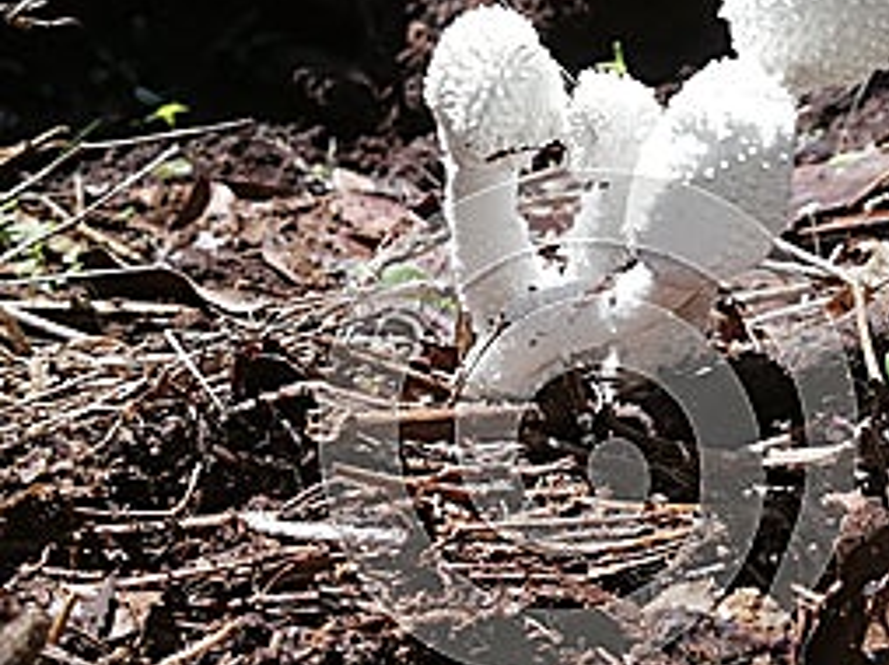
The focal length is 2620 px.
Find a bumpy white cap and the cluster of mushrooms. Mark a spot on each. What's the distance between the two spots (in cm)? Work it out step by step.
Bumpy white cap: at (715, 173), depth: about 50.0 cm
Cluster of mushrooms: at (649, 148), depth: about 51.7 cm
Gap across the image: about 1.4 cm
Depth gap = 51.7 - 50.0 = 1.7 cm
Straight-line distance = sqrt(gap across the image^2 + depth gap^2) = sqrt(1.4^2 + 1.7^2) = 2.2 cm
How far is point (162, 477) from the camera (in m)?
0.54
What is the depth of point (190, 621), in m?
0.49
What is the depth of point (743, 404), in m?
0.54
